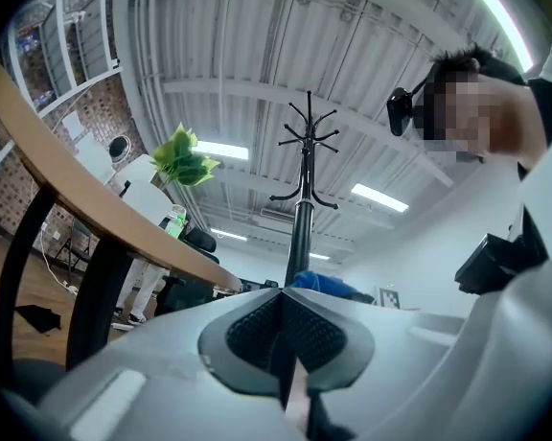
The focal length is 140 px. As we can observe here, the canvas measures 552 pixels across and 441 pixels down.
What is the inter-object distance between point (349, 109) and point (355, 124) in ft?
0.861

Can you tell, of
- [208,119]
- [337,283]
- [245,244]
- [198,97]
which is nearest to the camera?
[337,283]

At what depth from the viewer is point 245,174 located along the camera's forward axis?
9.717 ft

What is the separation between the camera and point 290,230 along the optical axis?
4.041 meters

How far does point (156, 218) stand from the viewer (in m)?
0.261

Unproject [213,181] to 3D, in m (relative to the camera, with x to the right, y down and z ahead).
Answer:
(-1.554, -0.954, 3.343)

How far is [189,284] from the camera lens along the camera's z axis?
3.535 ft

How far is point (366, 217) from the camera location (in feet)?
9.902

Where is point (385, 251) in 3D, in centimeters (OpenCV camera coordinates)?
(283.6, 82.6, 317.5)

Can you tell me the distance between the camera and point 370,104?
1441 mm

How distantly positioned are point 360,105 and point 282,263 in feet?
16.339

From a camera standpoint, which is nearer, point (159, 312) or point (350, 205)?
point (159, 312)

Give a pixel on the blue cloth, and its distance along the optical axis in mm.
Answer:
(325,283), 266 mm

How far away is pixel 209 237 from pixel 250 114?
1.925 meters

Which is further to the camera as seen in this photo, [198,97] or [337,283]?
[198,97]

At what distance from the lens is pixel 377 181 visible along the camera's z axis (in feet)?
8.143

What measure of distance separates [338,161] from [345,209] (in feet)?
3.694

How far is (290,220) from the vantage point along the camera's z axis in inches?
144.15

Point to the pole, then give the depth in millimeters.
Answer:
(301,229), 358 millimeters
